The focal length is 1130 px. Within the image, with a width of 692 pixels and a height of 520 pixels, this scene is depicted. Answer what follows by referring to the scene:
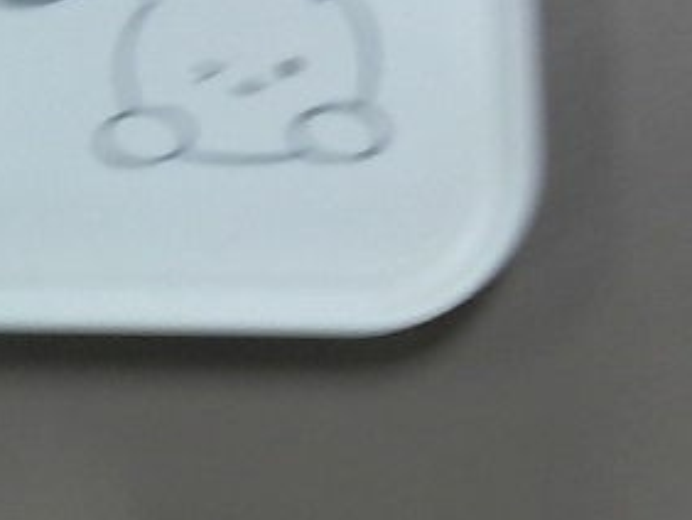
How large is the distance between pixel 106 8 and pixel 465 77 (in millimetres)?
77

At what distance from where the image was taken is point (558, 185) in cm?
22.8

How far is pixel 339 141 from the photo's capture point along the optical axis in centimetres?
23.2

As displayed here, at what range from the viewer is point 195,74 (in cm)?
23.6

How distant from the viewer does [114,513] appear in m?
0.23

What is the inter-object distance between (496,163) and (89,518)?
0.363 feet

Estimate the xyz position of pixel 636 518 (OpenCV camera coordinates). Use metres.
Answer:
(0.055, 0.050, 0.222)

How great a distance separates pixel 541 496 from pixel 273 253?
7.1 centimetres

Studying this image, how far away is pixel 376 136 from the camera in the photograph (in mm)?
231

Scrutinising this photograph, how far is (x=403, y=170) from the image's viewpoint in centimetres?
23.0

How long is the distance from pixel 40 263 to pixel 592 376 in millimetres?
115

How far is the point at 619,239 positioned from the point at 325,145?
0.200ft

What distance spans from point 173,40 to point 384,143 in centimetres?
5.0

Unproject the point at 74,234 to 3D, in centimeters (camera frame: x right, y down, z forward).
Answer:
(-5.7, -0.5, 23.6)

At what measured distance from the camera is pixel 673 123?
227 millimetres

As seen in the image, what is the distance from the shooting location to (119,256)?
23.5 cm

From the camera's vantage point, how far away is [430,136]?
230 millimetres

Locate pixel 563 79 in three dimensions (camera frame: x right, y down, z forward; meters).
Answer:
(0.043, -0.036, 0.229)
